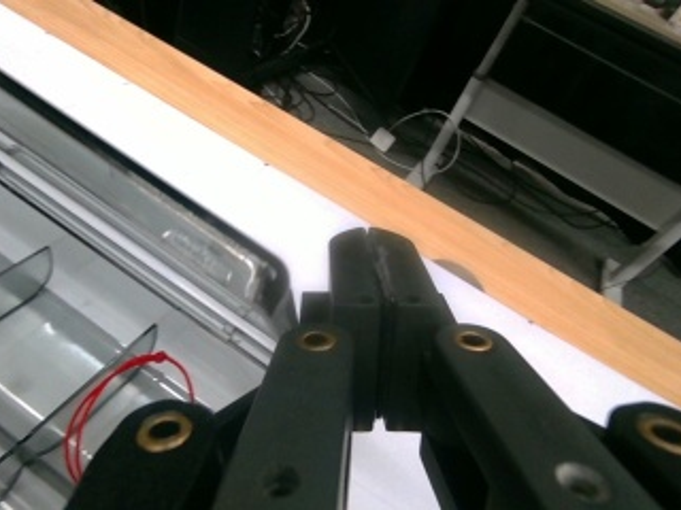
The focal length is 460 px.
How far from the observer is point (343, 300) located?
8.3 cm

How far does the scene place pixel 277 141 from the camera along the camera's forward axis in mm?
369

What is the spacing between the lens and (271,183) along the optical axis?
0.991 ft

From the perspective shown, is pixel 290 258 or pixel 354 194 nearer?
pixel 290 258

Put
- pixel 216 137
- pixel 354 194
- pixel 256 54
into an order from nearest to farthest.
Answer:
pixel 216 137, pixel 354 194, pixel 256 54

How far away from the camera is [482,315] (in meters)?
0.28

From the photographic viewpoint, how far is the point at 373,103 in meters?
1.66

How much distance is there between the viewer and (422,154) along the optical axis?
1735 mm

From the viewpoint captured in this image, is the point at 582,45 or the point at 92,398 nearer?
the point at 92,398

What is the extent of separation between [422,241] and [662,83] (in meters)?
1.31

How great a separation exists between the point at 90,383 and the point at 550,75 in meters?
1.51

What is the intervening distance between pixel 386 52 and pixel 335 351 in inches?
65.38

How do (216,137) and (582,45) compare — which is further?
(582,45)

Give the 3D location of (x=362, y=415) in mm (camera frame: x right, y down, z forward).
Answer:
(4, 28, 82)

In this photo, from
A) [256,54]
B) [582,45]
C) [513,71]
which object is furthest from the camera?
[256,54]

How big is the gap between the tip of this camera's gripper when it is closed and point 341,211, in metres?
0.20

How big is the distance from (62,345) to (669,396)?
36.4cm

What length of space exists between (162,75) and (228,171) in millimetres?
148

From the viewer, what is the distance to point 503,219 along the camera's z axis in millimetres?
1640

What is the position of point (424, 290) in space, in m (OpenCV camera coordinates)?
(0.016, 0.006, 0.086)

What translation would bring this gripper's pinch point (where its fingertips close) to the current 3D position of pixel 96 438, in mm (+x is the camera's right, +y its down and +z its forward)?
(-96, 62, 56)

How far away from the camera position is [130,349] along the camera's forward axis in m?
0.17

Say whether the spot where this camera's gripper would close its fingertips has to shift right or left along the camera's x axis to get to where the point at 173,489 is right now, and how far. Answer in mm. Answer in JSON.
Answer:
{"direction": "left", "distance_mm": 24}

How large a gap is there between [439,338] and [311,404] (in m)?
0.02

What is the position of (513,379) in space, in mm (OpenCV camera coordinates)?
(23, 17, 63)

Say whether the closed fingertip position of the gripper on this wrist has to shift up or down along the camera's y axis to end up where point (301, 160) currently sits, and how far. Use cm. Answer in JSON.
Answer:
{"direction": "up", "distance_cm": 8.1}

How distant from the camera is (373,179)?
37.7cm
